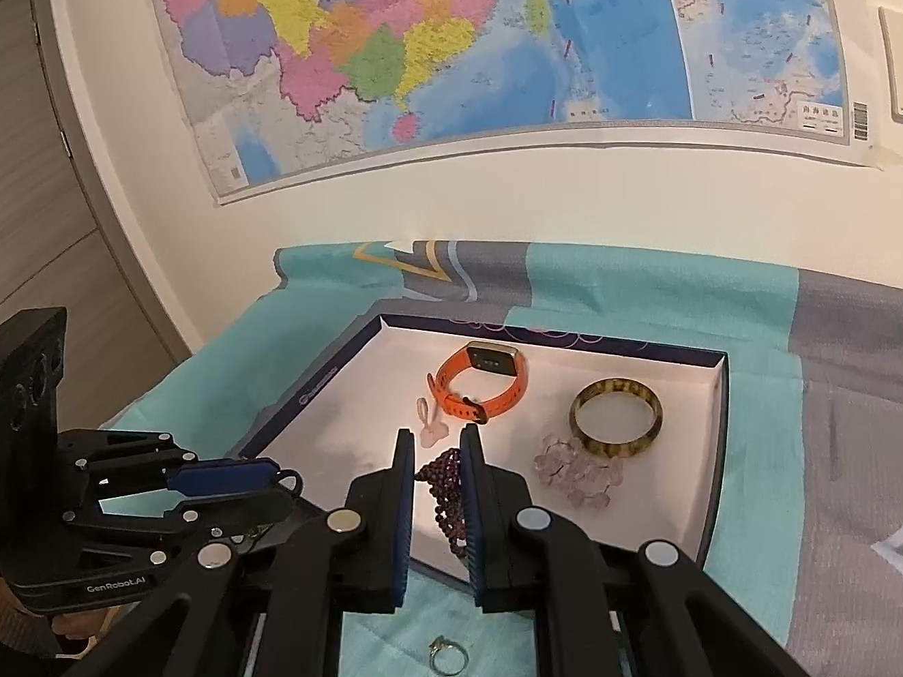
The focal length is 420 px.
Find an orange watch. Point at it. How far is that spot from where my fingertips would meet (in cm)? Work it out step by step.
Where the fingertips would meet: at (437, 453), depth ≈ 12.9 cm
Orange watch: at (486, 356), depth ≈ 31.6 cm
Forward = object depth - fingertip depth = 31.6 - 12.9 = 18.7 cm
Right of the fingertips ≈ 3.9 cm
Down from the fingertips ≈ -2.2 cm
Distance = sqrt(forward^2 + right^2 + down^2) = sqrt(18.7^2 + 3.9^2 + (-2.2)^2) = 19.2 cm
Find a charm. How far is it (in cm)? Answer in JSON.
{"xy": [433, 431], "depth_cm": 28.8}
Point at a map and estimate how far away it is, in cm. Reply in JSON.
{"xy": [338, 12], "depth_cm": 33.6}
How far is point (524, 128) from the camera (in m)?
0.329
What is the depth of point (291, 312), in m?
0.536
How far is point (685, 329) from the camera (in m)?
0.310
